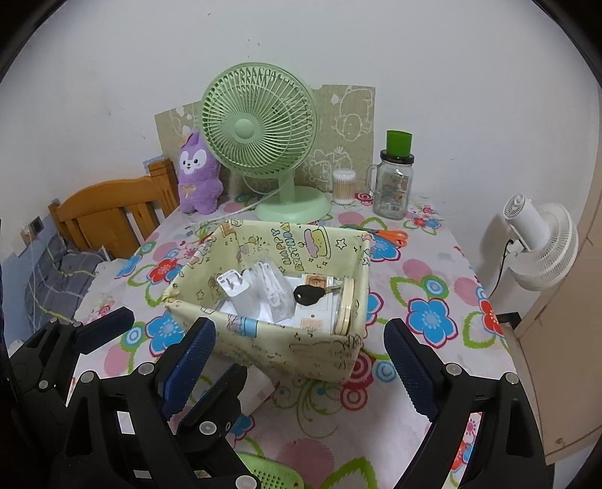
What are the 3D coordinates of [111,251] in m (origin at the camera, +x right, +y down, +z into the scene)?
(-0.851, -0.031, 0.794)

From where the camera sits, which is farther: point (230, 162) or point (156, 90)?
point (156, 90)

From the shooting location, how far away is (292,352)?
18.9 centimetres

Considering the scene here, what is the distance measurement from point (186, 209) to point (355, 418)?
0.590m

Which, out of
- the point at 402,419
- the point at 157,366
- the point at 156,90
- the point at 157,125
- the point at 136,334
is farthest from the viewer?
the point at 157,125

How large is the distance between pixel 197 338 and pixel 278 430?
6.73 inches

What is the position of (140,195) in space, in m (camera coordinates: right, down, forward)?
(-0.525, -0.205, 0.613)

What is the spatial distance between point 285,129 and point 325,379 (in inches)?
13.48

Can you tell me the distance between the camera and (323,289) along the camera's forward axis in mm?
290

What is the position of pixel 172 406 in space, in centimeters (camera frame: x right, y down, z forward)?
(-4.7, 5.5, 6.3)

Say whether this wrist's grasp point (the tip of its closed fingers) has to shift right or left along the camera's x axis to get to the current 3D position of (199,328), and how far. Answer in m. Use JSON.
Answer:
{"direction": "left", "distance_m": 0.048}

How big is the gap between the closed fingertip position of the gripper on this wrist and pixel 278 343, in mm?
66

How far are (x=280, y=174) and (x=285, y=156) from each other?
5.2 cm

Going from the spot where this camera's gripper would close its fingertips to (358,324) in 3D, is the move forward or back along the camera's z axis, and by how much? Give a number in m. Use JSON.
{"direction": "forward", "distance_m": 0.044}

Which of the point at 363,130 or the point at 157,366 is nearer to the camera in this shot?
the point at 157,366

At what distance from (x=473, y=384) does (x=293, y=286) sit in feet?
0.923

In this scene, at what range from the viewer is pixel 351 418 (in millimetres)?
193

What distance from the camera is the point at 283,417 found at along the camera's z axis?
0.199 metres

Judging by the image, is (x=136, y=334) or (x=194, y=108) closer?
(x=136, y=334)

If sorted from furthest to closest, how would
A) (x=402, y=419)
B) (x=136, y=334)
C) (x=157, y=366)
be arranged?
(x=136, y=334) > (x=402, y=419) > (x=157, y=366)

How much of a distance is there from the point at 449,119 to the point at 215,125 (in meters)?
0.550

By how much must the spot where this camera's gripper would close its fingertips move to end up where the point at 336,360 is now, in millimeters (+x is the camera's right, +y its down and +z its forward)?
(31, 53, 56)

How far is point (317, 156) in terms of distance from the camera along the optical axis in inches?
21.57

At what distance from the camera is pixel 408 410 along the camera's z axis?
0.618ft

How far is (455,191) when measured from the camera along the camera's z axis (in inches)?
21.35

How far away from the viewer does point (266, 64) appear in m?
0.254

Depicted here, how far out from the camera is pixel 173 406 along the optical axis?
0.064 m
